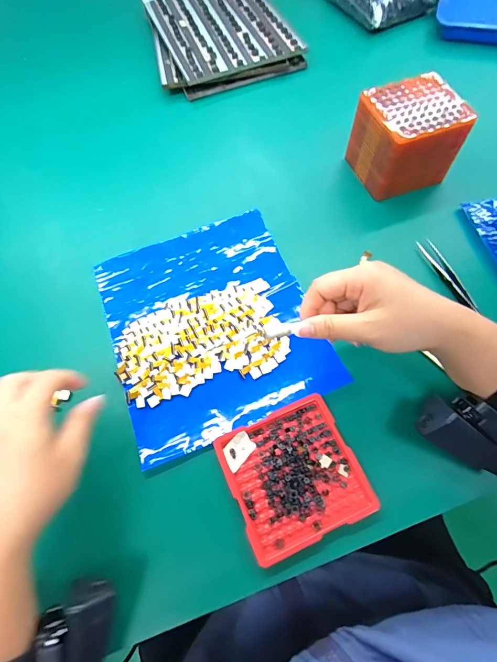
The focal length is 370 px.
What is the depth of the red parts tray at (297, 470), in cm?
29.8
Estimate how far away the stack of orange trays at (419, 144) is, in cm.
41.4
